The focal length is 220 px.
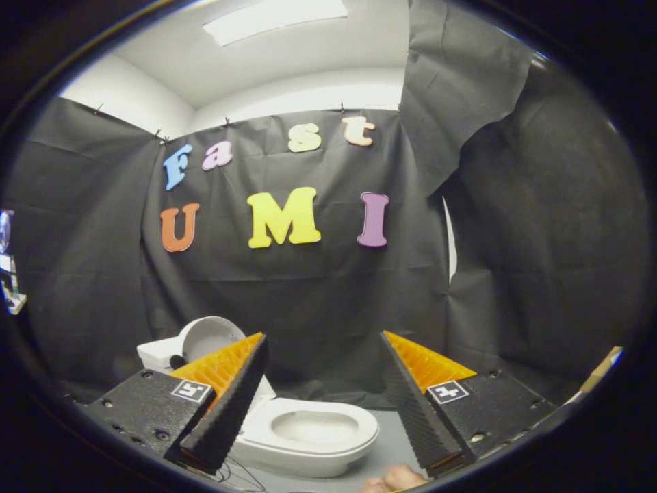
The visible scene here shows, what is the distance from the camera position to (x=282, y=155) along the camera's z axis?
1.169m

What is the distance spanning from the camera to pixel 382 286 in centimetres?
108.8

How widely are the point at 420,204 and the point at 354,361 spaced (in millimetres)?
1039

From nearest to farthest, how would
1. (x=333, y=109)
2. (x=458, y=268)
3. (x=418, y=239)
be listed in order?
(x=458, y=268) → (x=418, y=239) → (x=333, y=109)

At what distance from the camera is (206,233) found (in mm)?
1129

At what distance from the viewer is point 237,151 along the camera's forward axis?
1.170 meters

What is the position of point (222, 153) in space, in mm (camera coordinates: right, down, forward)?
(-674, -688, 1172)

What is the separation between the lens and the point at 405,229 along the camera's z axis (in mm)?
1072

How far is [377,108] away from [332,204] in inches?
35.44

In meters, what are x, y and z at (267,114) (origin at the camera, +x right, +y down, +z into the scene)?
(-0.447, -1.128, 1.303)

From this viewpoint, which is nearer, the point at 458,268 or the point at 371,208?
the point at 458,268

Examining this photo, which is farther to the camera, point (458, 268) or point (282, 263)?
point (282, 263)

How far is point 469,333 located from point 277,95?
2.229 meters

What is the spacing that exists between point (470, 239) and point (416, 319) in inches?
20.84

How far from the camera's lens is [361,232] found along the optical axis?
1098 mm

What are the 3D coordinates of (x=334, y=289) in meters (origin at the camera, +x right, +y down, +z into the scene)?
(0.030, 0.249, 1.102)

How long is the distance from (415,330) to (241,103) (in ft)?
7.759

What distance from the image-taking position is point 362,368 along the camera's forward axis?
106.1 cm

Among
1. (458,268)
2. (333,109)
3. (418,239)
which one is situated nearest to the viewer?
(458,268)

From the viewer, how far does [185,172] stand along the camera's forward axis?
3.864ft

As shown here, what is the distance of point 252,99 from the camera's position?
4.715 ft

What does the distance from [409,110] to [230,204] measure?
45.82 inches
